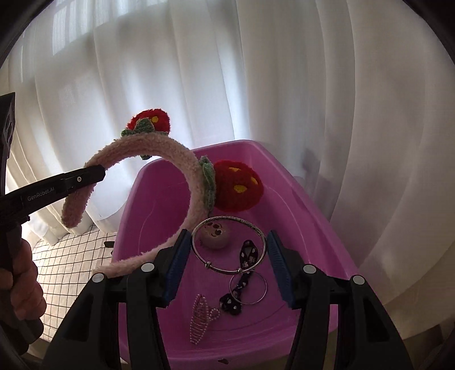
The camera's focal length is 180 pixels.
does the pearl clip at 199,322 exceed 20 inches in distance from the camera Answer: No.
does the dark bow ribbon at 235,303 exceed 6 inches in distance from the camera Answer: Yes.
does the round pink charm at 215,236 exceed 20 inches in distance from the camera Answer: No.
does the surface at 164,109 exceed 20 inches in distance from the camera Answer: No.
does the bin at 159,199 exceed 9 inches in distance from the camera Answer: Yes.
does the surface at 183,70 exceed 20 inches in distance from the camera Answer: No.
